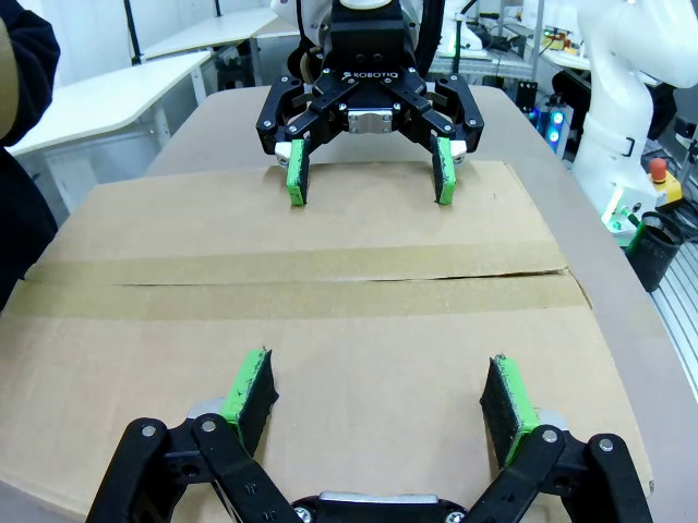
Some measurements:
Depth comparison of pixel column 501, row 53 and the cardboard near column 360, row 339: the farther is pixel column 501, row 53.
The distance of the cardboard near column 360, row 339 from pixel column 195, row 185 is about 19 centimetres.
Along the camera's viewing axis, pixel column 31, row 332 is 17 centimetres out.
The range from the camera to pixel column 557, row 38 is 135 centimetres.
Pixel column 251, row 173 sits 28 centimetres from the camera.
The 3D distance between pixel column 251, row 173 and pixel column 446, row 451 comes to 23 centimetres.
The picture puts pixel column 429, row 239 at a depth of 22 centimetres.
Pixel column 195, row 185 is at a depth of 28 centimetres.
